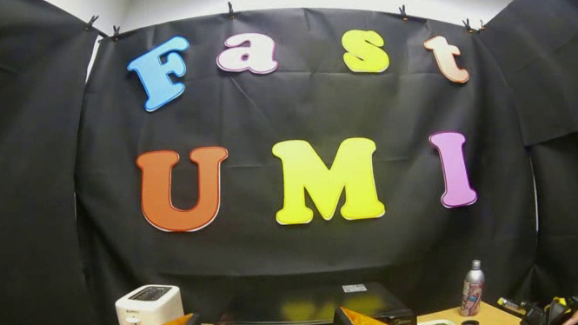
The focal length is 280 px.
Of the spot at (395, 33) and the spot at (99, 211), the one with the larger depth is the spot at (395, 33).
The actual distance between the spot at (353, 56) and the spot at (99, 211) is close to 107.1 centimeters.
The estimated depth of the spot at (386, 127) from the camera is 85.8 centimeters.
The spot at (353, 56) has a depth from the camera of 93.5 centimeters.
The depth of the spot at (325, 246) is 74.7 centimeters.
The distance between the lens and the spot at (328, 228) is 76.3 centimeters.
